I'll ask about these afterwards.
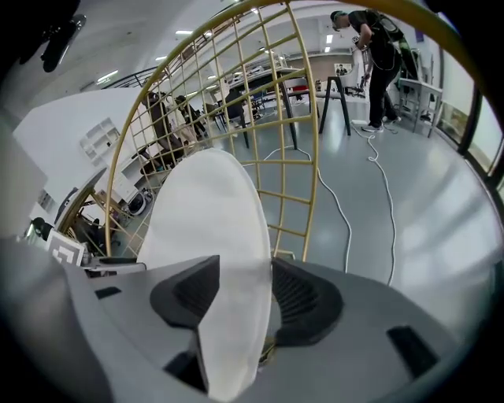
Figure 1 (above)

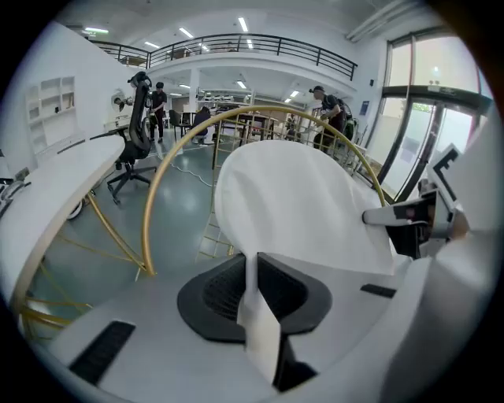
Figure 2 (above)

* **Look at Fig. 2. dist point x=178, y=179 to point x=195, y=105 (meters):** 3.42
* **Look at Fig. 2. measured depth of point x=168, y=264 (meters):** 0.52
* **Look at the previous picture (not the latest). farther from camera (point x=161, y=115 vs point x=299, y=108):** point x=299, y=108
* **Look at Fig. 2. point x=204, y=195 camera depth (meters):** 1.04
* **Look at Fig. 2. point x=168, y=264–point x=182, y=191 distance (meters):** 0.69
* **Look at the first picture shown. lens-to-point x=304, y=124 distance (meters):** 1.43
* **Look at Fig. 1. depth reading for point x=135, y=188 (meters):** 2.09
